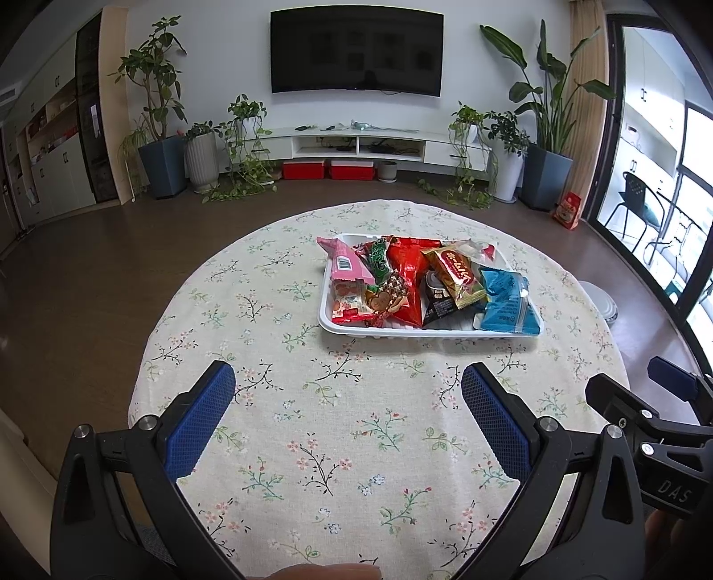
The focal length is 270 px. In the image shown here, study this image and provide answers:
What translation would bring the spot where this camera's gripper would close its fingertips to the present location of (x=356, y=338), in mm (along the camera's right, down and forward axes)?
(9, 25, 181)

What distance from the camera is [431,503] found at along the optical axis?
0.17 meters

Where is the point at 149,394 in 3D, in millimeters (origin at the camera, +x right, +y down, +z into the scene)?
(-232, 125, 240)

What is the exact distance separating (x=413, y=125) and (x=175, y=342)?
7.459ft

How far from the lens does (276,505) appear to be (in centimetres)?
16.8

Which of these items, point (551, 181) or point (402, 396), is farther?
point (551, 181)

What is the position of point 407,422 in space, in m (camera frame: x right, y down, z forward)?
(0.055, 0.127, 0.233)

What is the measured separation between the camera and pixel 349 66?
1631 millimetres

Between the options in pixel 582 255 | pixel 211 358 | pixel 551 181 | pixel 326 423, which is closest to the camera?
pixel 326 423

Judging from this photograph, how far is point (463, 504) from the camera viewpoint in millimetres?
165

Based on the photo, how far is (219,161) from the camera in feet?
6.60

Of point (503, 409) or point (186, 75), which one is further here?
point (186, 75)

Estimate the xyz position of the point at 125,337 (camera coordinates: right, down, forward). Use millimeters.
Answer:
(-998, 227, 920)

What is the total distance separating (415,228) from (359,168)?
1728 mm

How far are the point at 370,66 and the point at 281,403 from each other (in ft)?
7.50

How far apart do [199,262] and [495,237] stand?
134.4 centimetres

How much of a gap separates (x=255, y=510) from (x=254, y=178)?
213.4cm

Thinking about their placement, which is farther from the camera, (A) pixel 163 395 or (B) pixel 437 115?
(B) pixel 437 115

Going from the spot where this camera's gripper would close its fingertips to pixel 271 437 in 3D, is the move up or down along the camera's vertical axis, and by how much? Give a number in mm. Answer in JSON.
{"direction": "down", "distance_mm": 103}

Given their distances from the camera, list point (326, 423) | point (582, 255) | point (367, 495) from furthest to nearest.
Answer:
point (582, 255), point (326, 423), point (367, 495)

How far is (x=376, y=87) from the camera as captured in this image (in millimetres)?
1740

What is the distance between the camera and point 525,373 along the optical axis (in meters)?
0.27

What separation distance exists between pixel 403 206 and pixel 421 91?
1.83m

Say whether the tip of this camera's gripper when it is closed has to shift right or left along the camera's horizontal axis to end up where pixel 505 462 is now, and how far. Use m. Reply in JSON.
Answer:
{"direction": "right", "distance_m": 0.046}

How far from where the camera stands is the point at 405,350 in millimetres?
299

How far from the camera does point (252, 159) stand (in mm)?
1847

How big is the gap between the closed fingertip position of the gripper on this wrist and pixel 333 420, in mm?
139
